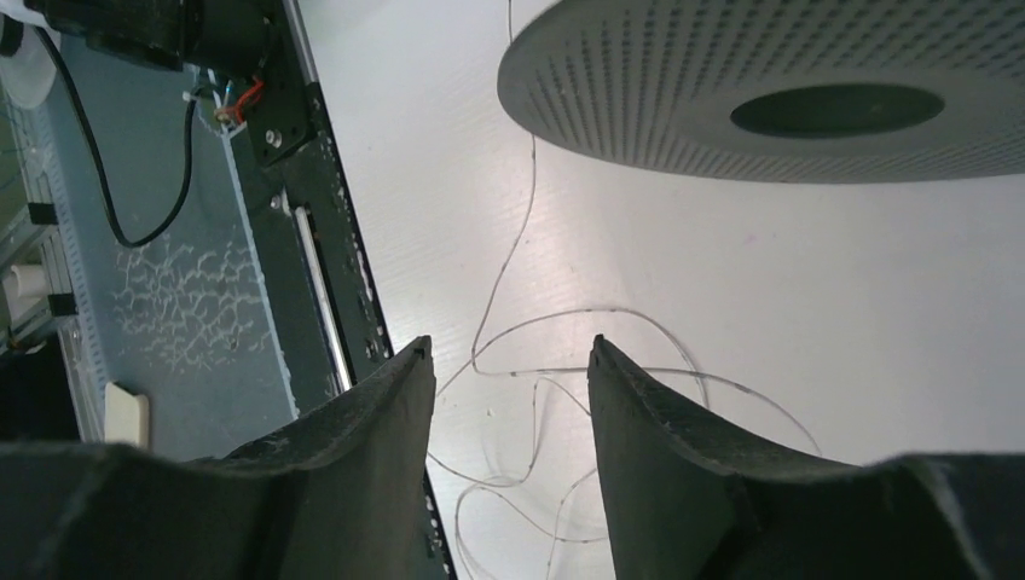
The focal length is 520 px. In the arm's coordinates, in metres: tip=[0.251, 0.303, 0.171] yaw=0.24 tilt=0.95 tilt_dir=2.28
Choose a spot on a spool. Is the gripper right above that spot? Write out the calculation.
Spool: at (801, 91)
Going straight down, the gripper lands at: (667, 301)
Gap right in the image ≈ 0.069 m
Gap up in the image ≈ 0.072 m
Image right, in the arm's axes = (cos(yaw), sin(yaw)) = (cos(0.24), sin(0.24)) = (0.971, 0.238)
Image up, in the arm's axes = (-sin(yaw), cos(yaw)) = (-0.238, 0.971)
Move = gap right * image right + gap up * image up = 0.069 * (0.971, 0.238) + 0.072 * (-0.238, 0.971) = (0.050, 0.086) m
New position = tip + move = (0.251, 0.303) + (0.050, 0.086) = (0.301, 0.389) m
Length of the move = sqrt(0.050^2 + 0.086^2) = 0.099 m
Lined up (within 0.02 m)? 0.099 >= 0.02, so no
